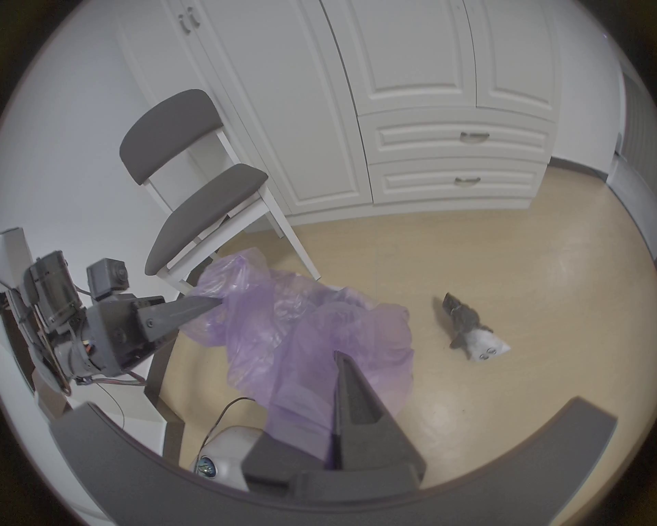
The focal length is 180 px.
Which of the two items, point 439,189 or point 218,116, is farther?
point 439,189

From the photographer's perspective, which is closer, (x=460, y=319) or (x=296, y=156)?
(x=460, y=319)

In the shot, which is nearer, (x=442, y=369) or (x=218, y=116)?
(x=442, y=369)

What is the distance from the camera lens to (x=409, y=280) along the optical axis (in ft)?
1.875

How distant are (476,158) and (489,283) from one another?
44.8 cm

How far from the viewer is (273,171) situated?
2.215 ft

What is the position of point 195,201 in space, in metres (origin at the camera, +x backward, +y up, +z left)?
(-0.459, 0.196, 0.420)

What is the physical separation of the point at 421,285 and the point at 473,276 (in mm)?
189

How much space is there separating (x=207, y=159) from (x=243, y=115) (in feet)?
0.941

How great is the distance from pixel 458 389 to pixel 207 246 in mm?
736

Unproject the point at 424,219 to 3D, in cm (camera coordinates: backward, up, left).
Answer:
(-71.0, 19.2, -41.8)

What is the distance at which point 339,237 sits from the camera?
79.6 centimetres

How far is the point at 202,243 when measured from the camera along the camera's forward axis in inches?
14.73

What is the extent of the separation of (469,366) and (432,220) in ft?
1.901

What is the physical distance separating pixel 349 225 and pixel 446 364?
0.668m

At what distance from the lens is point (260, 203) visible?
1.343 feet

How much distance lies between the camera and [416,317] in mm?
491

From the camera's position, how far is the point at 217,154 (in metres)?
0.608

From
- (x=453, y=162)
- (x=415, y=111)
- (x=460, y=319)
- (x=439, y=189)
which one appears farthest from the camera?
(x=439, y=189)

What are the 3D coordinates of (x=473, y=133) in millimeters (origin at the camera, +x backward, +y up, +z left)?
(-405, 435, -482)

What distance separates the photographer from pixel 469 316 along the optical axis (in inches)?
13.80

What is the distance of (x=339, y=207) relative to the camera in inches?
31.72

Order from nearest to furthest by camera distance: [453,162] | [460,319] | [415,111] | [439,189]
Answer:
[460,319] → [415,111] → [453,162] → [439,189]
